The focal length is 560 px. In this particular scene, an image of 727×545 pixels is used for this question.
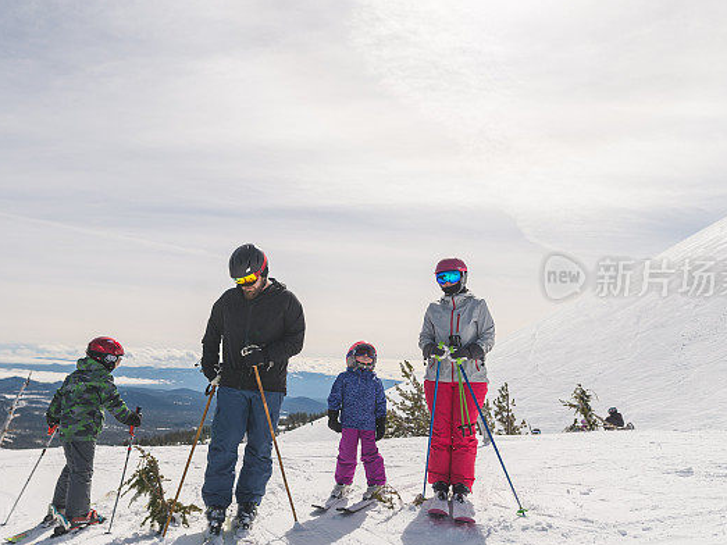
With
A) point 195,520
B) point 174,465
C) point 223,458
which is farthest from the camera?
point 174,465

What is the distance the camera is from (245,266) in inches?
193

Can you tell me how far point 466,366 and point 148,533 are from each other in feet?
12.1

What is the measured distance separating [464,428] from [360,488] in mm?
1913

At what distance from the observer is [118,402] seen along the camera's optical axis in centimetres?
582

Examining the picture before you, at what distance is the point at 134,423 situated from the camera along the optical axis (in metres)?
5.74

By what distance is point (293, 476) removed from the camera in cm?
831

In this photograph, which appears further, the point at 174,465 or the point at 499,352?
the point at 499,352

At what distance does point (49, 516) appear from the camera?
19.3 feet

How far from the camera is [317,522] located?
18.6 ft

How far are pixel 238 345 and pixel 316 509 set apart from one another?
2.26 metres

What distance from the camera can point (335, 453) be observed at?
10217 millimetres

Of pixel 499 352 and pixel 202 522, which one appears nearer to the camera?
pixel 202 522

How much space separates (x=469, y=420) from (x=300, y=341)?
2229mm

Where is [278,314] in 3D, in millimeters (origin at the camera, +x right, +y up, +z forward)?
(-797, -398, 5133)

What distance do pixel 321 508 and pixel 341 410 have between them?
1.16 metres

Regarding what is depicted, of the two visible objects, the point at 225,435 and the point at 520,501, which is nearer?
the point at 225,435

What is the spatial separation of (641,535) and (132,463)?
380 inches

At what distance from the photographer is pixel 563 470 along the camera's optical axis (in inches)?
297

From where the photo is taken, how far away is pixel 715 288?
36032mm

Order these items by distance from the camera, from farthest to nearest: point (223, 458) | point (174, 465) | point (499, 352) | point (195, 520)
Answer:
point (499, 352), point (174, 465), point (195, 520), point (223, 458)

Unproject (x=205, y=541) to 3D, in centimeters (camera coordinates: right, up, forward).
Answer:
(-129, -219, 442)

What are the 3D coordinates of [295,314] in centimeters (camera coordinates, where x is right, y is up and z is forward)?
(-65, -40, 524)
